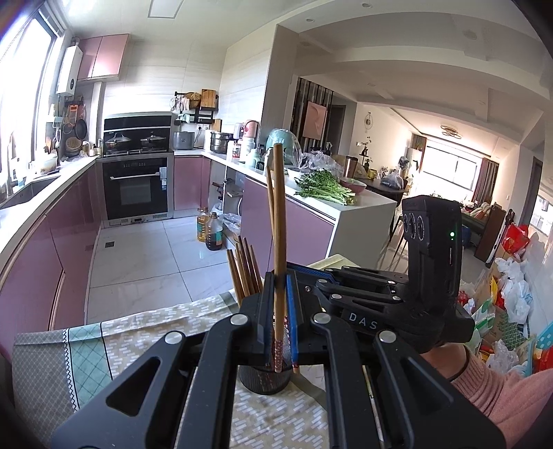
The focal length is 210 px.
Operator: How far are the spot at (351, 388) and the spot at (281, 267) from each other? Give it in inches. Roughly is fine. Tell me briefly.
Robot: It's about 3in.
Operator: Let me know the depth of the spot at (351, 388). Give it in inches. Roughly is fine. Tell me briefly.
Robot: Its depth is about 2in.
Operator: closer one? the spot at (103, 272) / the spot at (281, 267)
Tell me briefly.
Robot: Looks like the spot at (281, 267).
